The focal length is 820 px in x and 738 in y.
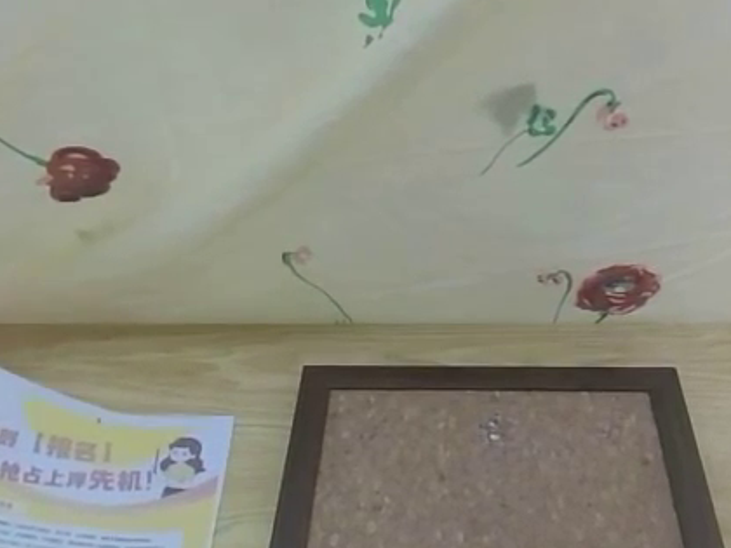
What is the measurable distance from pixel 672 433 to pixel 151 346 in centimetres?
45.1

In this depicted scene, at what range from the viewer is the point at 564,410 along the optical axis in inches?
24.49

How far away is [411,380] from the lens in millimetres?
666

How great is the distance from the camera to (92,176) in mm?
620

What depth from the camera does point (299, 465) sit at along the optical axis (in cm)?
60.8

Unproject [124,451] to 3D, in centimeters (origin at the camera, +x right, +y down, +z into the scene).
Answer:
(-18.6, 15.3, 64.3)

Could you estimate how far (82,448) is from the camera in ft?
2.087

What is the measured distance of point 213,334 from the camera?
757mm

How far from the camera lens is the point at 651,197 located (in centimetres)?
59.8

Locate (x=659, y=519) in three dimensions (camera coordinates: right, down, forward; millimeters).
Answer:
(201, 186, 545)

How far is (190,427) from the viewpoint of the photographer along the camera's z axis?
0.663 m

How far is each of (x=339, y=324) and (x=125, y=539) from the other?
27.0 centimetres

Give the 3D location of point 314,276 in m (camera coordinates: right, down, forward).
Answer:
(-0.042, 0.003, 0.697)

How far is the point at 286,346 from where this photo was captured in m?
0.727
